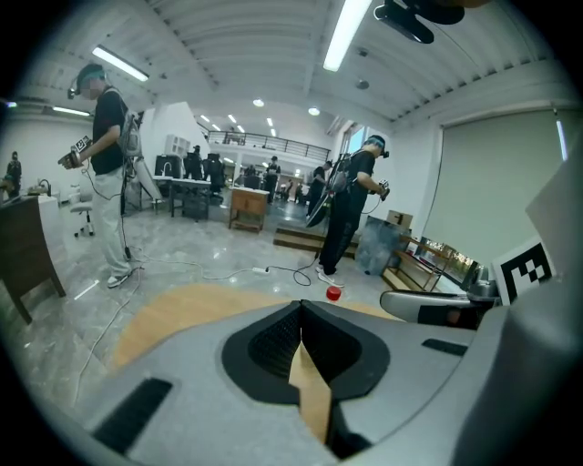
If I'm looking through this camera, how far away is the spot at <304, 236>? ~2.521 meters
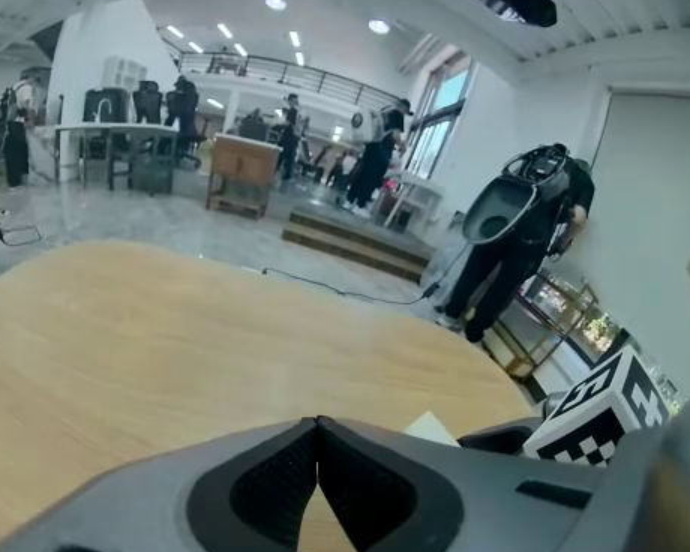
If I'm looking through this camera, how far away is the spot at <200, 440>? ~0.135 meters
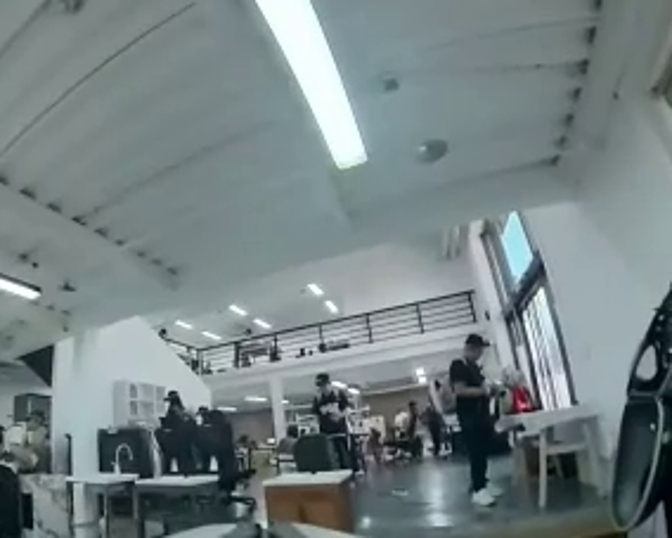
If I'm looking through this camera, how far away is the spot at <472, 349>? ~3.361 meters
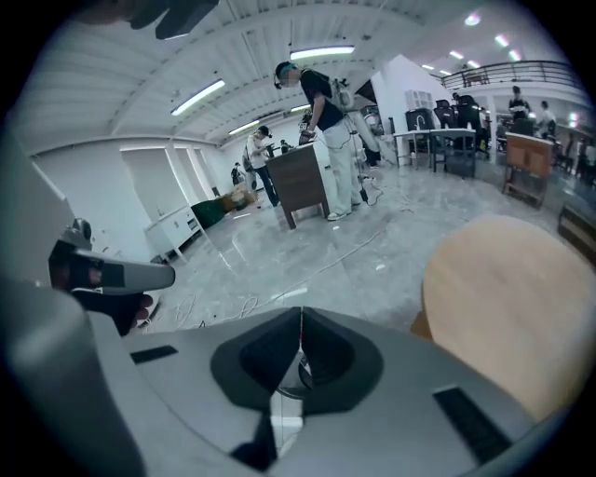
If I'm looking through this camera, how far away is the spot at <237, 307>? ~0.813 meters
